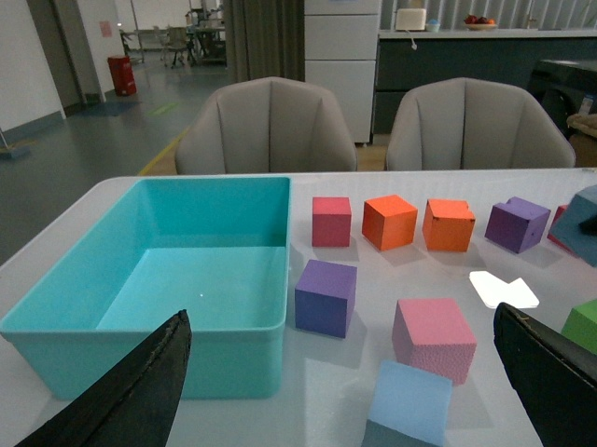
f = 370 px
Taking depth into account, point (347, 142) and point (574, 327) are 671 millimetres apart.
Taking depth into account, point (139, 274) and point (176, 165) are 504 millimetres apart.
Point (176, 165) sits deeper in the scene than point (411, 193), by 203 millimetres.
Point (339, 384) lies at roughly 372 millimetres from the camera.
